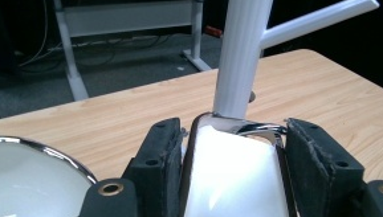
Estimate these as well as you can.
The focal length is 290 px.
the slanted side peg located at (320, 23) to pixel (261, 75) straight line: 38 cm
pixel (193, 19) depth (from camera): 175 cm
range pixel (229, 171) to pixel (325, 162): 3 cm
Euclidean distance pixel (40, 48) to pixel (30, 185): 180 cm
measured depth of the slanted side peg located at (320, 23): 13 cm
